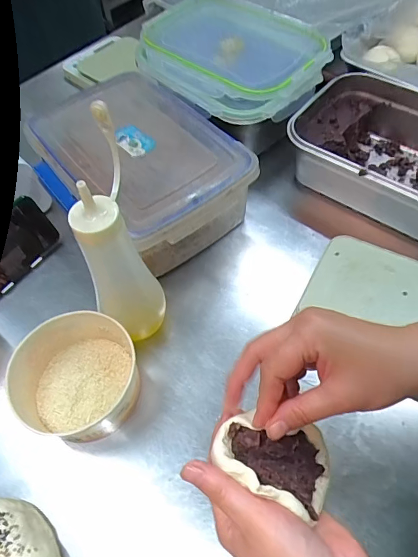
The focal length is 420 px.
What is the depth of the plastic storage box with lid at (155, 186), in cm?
60.6
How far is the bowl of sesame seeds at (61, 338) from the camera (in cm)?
45.8
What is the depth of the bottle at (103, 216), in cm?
43.6
